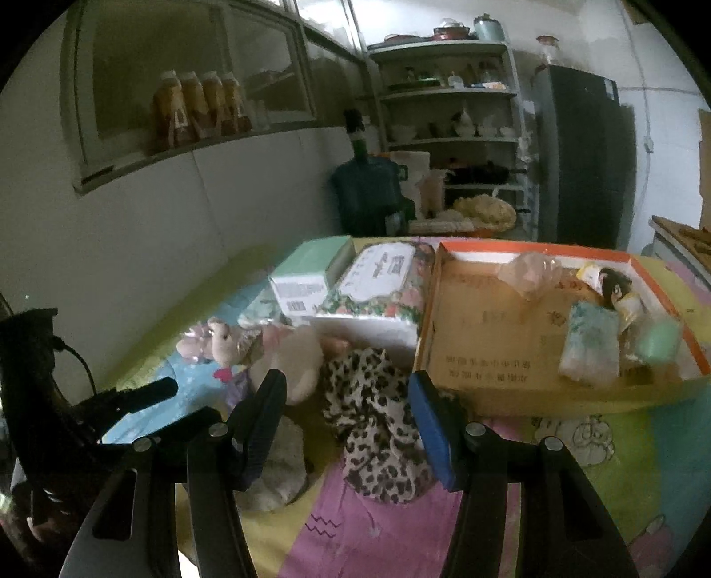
Calculate the distance from the surface at 195,403 to the orange-rimmed cardboard tray near 489,356. Answer in a sentence. Measured point to point, the surface at 195,403 and the orange-rimmed cardboard tray near 489,356 are 272 mm apart.
What's farther from the viewpoint: the surface at 538,221 or the floral tissue pack near 382,289? Answer in a sentence. Checking the surface at 538,221 against the floral tissue pack near 382,289, the farther from the camera turns out to be the surface at 538,221.
Distance of the orange-rimmed cardboard tray near 489,356 from camera < 82 mm? No.
Camera-to-surface at 187,259 range? Answer in a sentence. The camera is separated from the surface at 187,259 by 447 mm.
